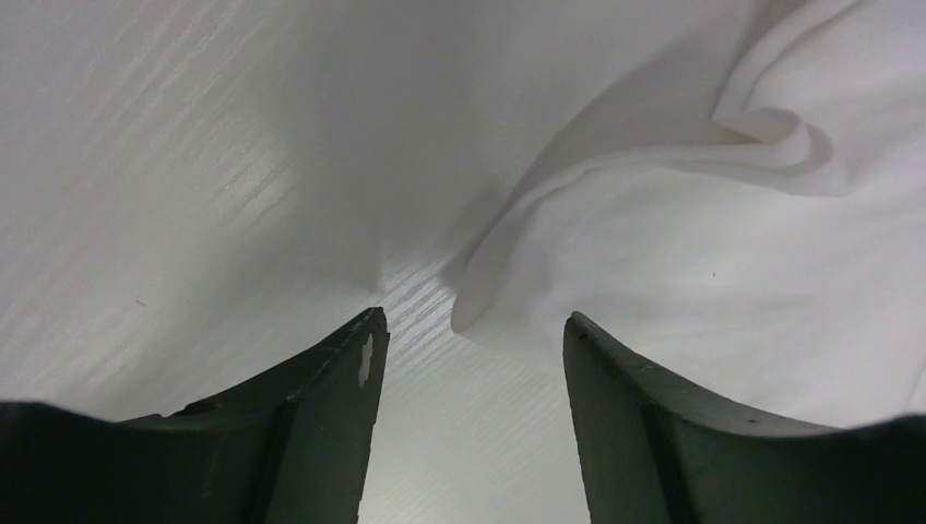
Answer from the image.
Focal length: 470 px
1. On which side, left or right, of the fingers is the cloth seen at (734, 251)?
right
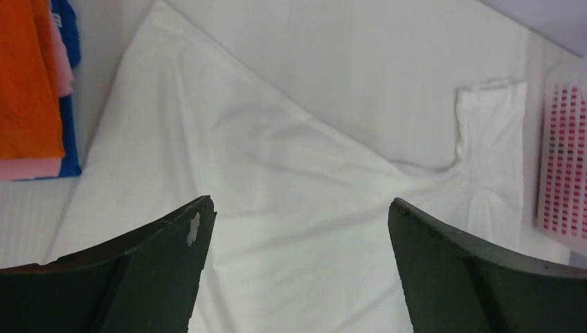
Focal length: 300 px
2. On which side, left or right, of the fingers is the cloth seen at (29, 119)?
left
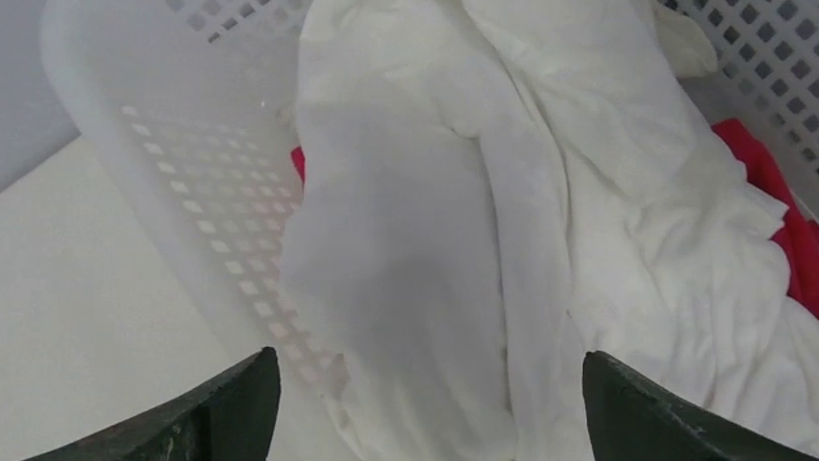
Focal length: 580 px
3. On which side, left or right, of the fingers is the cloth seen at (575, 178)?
right
